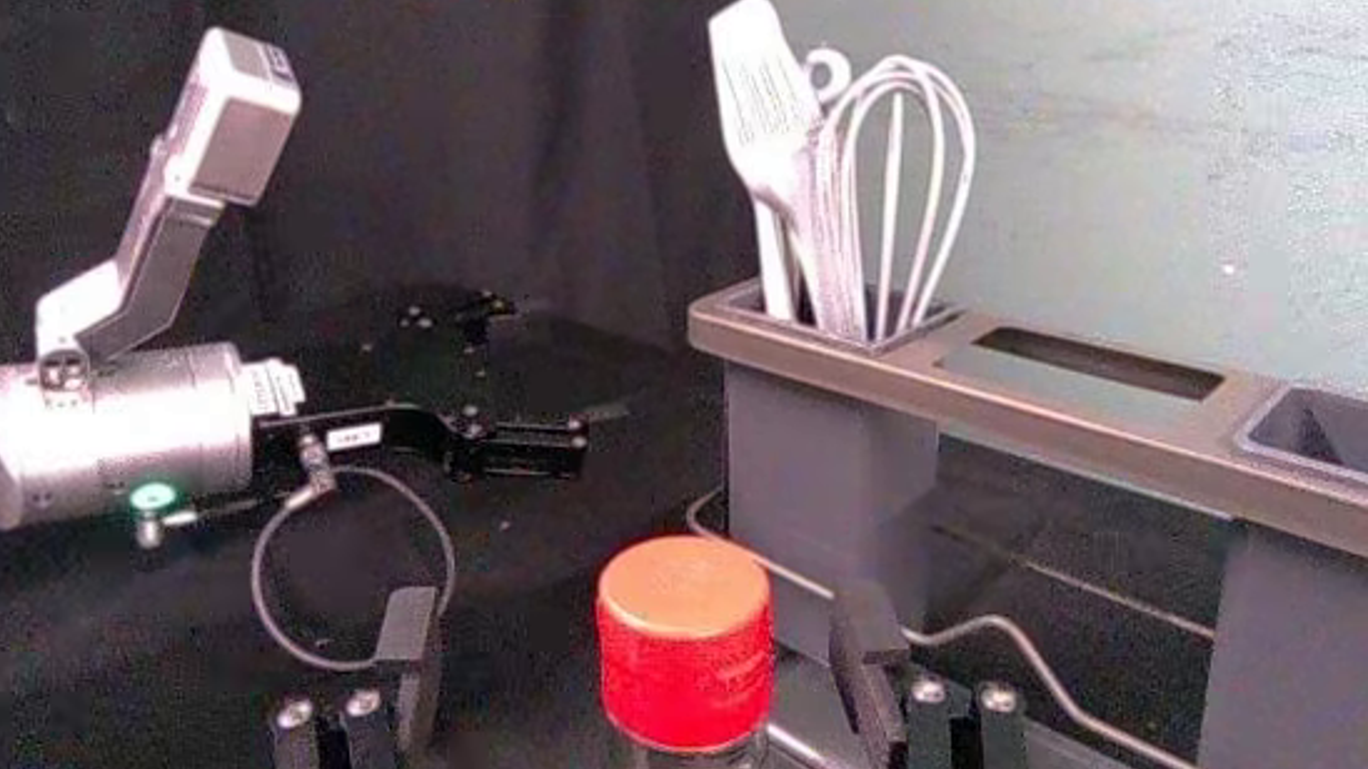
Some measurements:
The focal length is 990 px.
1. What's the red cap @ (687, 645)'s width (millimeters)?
It's about 29 mm across.
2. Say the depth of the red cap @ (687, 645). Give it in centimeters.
15.4 cm.
